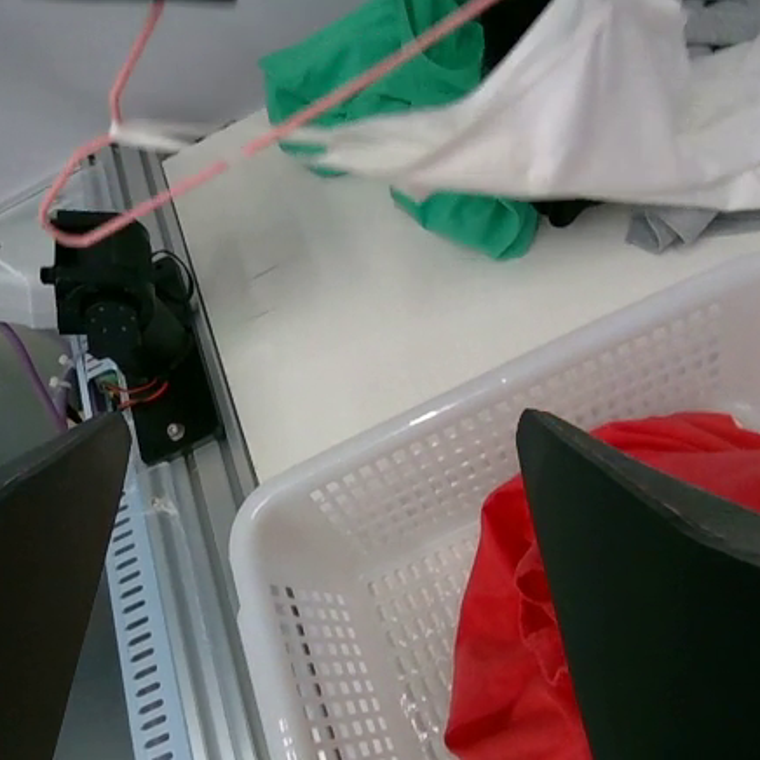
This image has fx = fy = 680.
Someone facing the camera is told to glance toward the gray garment near (x=659, y=227). With 12 o'clock straight ahead, should they glance nearer 3 o'clock or 9 o'clock?
9 o'clock
If a hook dragged the red garment near (x=511, y=712) horizontally until it lined up with the picture's centre, would it move left or right?
left
